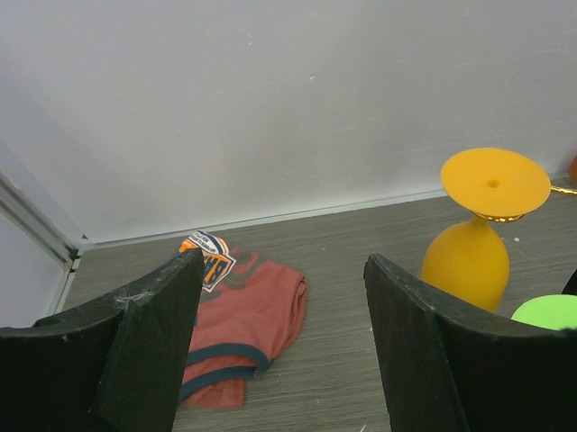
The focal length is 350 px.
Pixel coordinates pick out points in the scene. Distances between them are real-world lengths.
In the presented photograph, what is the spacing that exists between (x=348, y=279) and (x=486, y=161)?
0.280 meters

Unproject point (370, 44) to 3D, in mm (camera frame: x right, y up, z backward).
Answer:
(100, 211, -427)

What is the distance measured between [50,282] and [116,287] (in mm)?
144

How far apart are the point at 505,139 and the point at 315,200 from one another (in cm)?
31.4

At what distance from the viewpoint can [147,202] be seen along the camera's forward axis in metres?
0.592

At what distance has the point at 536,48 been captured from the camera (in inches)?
17.50

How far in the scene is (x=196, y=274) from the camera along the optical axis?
0.456ft

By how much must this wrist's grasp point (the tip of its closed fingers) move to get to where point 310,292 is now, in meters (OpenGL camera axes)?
(0.034, -0.091, -0.362)

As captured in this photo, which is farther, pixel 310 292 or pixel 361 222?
pixel 361 222

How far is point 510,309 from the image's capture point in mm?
452

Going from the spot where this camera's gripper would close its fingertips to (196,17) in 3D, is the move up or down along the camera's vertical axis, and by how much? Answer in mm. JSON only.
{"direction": "up", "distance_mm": 241}

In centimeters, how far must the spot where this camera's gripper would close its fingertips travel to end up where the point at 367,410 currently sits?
33.7

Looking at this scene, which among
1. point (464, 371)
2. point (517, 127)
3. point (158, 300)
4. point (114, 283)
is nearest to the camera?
point (464, 371)

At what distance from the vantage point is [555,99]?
0.502m

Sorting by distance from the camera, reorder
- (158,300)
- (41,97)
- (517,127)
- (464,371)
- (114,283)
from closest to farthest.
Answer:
(464,371), (158,300), (41,97), (517,127), (114,283)

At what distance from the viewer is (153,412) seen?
0.096 metres

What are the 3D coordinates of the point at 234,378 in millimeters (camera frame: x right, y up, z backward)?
(-65, -195, -426)

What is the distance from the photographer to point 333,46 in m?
0.426

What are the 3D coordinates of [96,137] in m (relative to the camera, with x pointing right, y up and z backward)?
(-0.271, 0.113, -0.494)

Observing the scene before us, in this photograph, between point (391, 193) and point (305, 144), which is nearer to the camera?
point (305, 144)

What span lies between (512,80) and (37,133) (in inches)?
25.82

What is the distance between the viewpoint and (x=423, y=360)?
0.087 metres

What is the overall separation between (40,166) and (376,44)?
19.92 inches

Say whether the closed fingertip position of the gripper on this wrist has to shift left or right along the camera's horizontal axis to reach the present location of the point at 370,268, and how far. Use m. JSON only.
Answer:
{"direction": "right", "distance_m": 0.035}

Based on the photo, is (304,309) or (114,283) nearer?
(304,309)

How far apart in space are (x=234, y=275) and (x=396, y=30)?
38.9 centimetres

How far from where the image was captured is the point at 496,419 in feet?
0.204
